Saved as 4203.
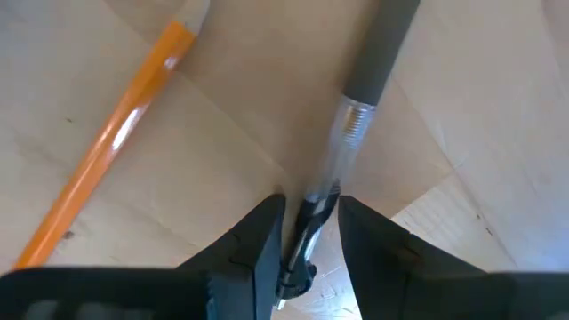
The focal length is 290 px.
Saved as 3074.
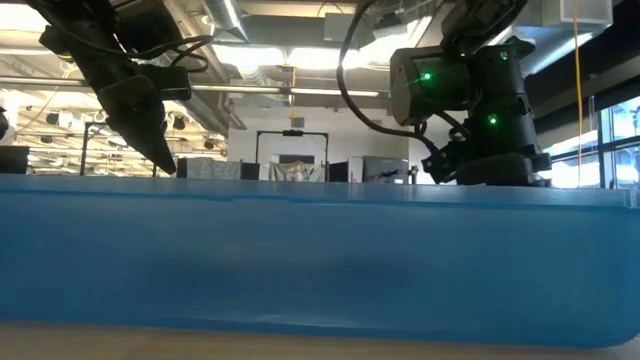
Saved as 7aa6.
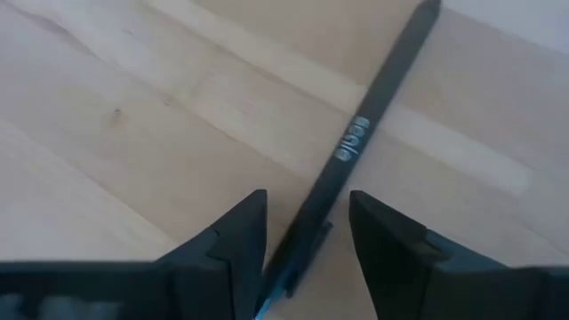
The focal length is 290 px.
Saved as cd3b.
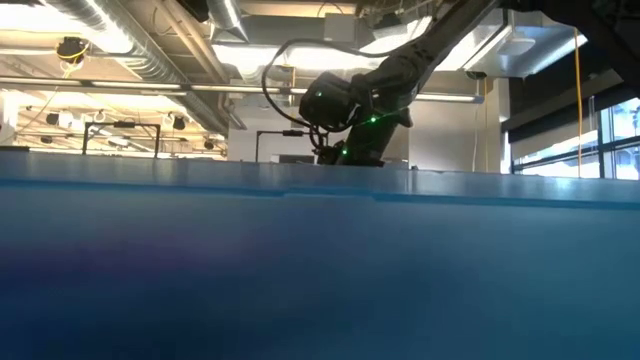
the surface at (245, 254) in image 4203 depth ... 6.0 cm
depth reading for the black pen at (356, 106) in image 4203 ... 8.3 cm
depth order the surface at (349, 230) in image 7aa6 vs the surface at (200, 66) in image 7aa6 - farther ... the surface at (200, 66) in image 7aa6
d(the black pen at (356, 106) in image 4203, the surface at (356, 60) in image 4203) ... 1.2 cm
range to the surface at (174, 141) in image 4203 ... 8.2 cm
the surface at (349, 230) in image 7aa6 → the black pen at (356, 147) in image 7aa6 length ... 3.2 cm
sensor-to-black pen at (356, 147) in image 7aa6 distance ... 11.1 cm
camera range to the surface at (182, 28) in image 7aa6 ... 13.3 cm
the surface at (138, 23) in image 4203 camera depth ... 6.7 cm
